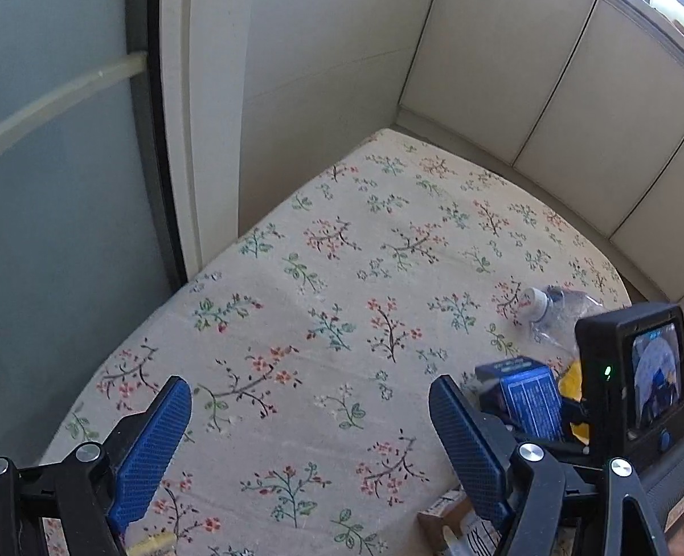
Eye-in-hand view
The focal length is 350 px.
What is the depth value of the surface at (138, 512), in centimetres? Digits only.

6.0

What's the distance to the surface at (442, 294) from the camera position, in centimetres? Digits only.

32.7

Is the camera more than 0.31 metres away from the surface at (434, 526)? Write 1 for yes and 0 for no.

0

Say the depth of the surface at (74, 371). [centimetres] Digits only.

21.5

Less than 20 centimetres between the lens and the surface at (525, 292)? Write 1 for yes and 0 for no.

0

